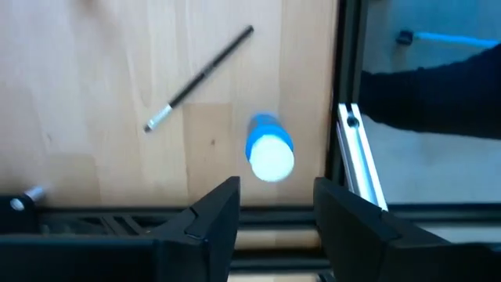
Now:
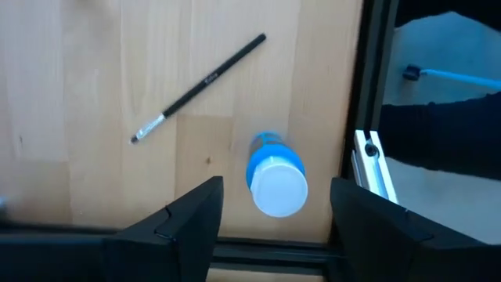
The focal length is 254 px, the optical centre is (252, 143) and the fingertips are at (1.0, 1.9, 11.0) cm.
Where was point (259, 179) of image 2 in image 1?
[256, 156]
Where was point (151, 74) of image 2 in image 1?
[155, 69]
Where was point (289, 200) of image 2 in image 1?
[282, 172]
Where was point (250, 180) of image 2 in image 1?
[248, 156]
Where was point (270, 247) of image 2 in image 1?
[273, 210]
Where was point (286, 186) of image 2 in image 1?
[278, 159]
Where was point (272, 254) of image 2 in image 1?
[273, 215]
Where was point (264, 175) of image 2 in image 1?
[260, 151]
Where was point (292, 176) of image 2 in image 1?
[283, 151]
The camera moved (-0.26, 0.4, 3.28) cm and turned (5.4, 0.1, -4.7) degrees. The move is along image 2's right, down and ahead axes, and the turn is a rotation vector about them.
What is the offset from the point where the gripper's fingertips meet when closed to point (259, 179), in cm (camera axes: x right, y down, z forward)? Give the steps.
Match in image 1: (256, 156)
Lens distortion: small
With the camera's turn undone = (256, 156) rotated by (-5.4, -0.1, 4.7) degrees = (254, 180)
Disparity in x = 254 - 259 = -5 px, too small to triangulate
Depth ~ 12.1 cm
Right of the camera = (x - centre x) * depth / focal length = (259 - 252) * 12.1 / 254 = 0.3 cm
Down from the camera = (y - centre y) * depth / focal length = (179 - 143) * 12.1 / 254 = 1.7 cm
From the fingertips = (right, down, depth) - fingertips = (0.3, 1.7, 12.1) - (1.0, 1.9, 11.0) = (-0.7, -0.2, 1.1) cm
Between the fingers? maybe
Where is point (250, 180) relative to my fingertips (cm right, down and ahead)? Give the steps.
Match in image 1: (248, 156)
Lens distortion: small
With the camera's turn undone = (248, 156) rotated by (-5.4, -0.1, 4.7) degrees = (245, 180)
Disparity in x = 245 - 250 = -5 px, too small to triangulate
Depth ~ 14.2 cm
Right of the camera = (x - centre x) * depth / focal length = (250 - 252) * 14.2 / 254 = -0.1 cm
Down from the camera = (y - centre y) * depth / focal length = (180 - 143) * 14.2 / 254 = 2.1 cm
From the fingertips = (right, down, depth) - fingertips = (-0.1, 2.1, 14.2) - (1.0, 1.9, 11.0) = (-1.1, 0.2, 3.2) cm
Between the fingers? no
